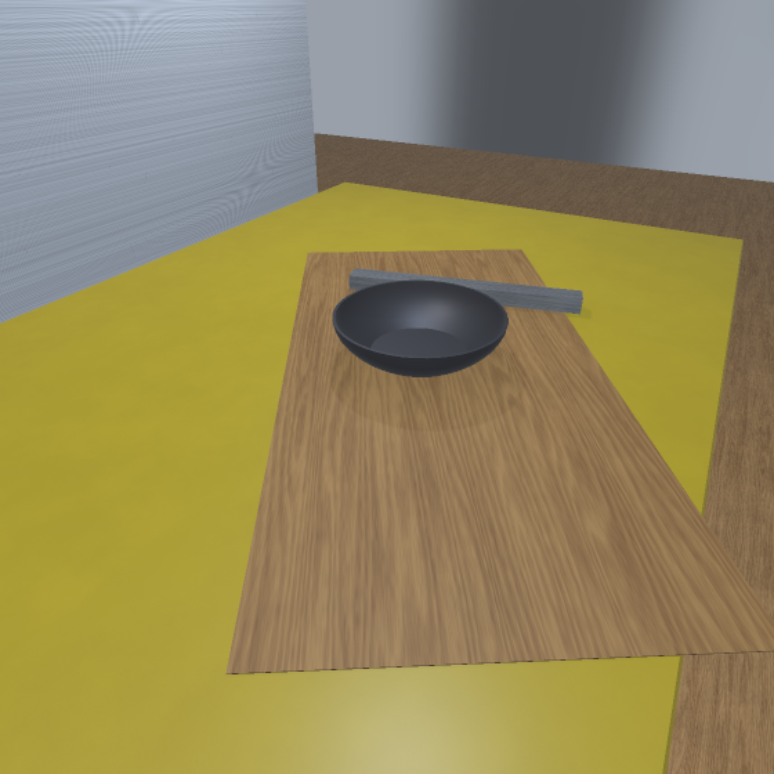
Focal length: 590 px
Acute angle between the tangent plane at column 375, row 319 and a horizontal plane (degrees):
40 deg
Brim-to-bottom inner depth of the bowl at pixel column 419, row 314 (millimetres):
40 mm
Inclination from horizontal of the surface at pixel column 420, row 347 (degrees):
0 deg
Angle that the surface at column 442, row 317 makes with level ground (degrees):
39 deg
